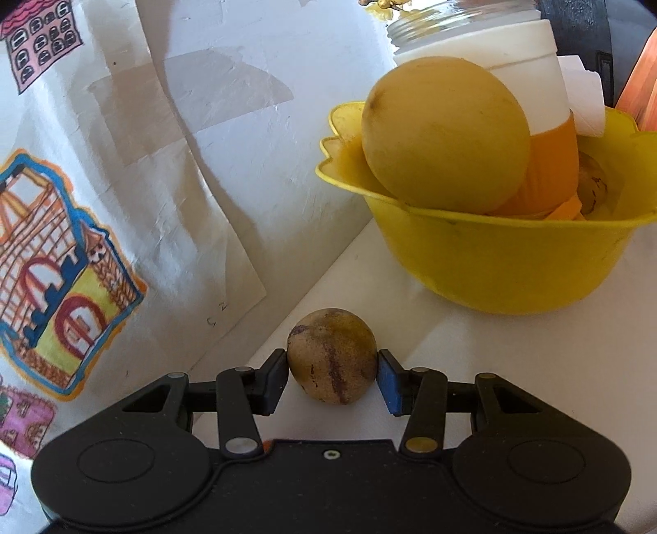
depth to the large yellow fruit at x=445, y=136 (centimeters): 7
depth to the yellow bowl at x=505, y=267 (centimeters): 11
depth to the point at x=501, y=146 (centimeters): 7
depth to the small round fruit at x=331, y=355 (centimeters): 13
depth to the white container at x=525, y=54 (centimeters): 8
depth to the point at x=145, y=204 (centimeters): 12
